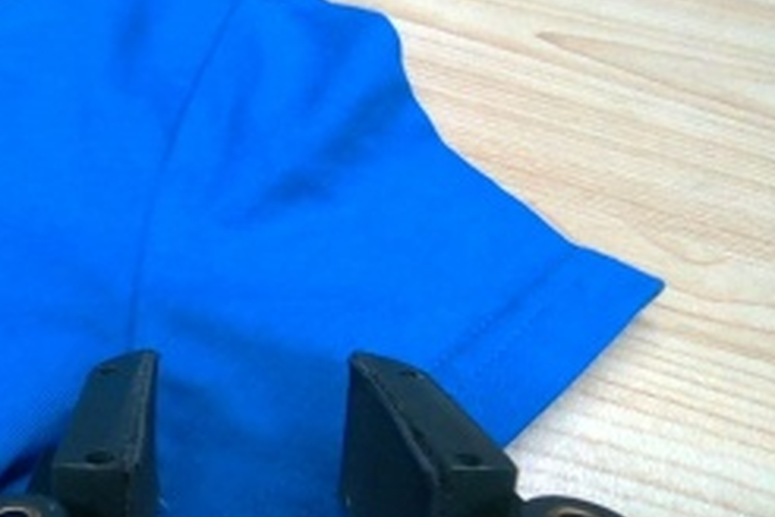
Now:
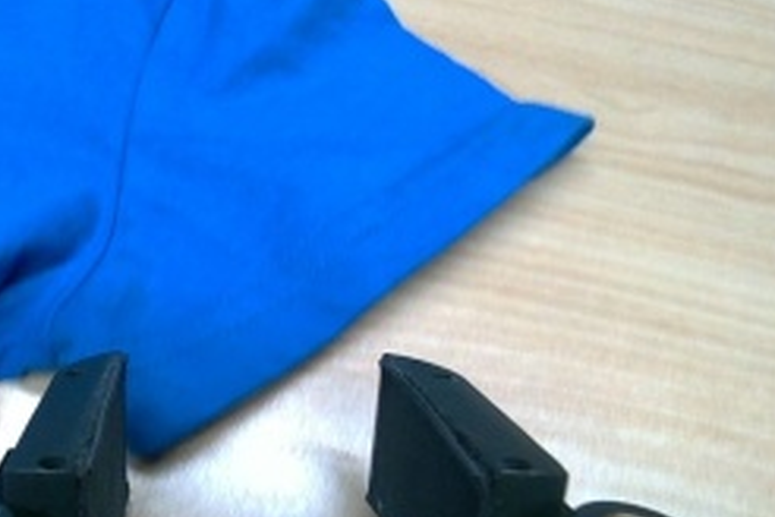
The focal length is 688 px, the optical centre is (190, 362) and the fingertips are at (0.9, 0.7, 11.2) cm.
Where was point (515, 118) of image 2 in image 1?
[574, 268]
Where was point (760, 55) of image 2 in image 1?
out of view
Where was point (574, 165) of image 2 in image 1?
[639, 331]
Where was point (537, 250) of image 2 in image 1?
[600, 442]
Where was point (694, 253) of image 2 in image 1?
out of view
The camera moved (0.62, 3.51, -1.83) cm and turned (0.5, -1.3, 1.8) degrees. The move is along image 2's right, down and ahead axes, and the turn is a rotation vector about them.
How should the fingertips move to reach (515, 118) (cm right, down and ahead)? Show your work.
Same point in image 1: (574, 268)
Lens distortion: small
With the camera's turn undone = (574, 268) rotated by (-0.5, 1.3, -1.8) degrees = (591, 261)
Parallax in y = 261 − 118 = 143 px
Pixels from centre = 261 − 362 = -101 px
Depth = (focal length × move down − pixels from centre × move ahead) / parallax = (688 × 3.51 − (-101) × (-1.83)) / 143 = (2414.88 − 184.83) / 143 = 2230.05 / 143 = 15.6 cm
Right of the camera = (x − centre x) × depth / focal length = (515 − 190) × 15.6 / 688 = 7.4 cm
Down from the camera = (y − centre y) × depth / focal length = (118 − 362) × 15.6 / 688 = -5.5 cm
From the fingertips = (right, down, depth) − fingertips = (7.4, -5.5, 15.6) − (0.9, 0.7, 11.2) = (6.5, -6.2, 4.4) cm
If I closed now, would that point be between the fingertips? no
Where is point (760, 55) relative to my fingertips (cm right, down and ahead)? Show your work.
Same point in image 1: out of view, so can't triangulate
Depth ≈ 16.6 cm
Right of the camera ≈ 13.9 cm
Down from the camera ≈ -7.5 cm
From the fingertips = (right, down, depth) − fingertips = (13.9, -7.5, 16.6) − (0.9, 0.7, 11.2) = (13.0, -8.2, 5.4) cm
If I closed now, would that point be between the fingertips? no
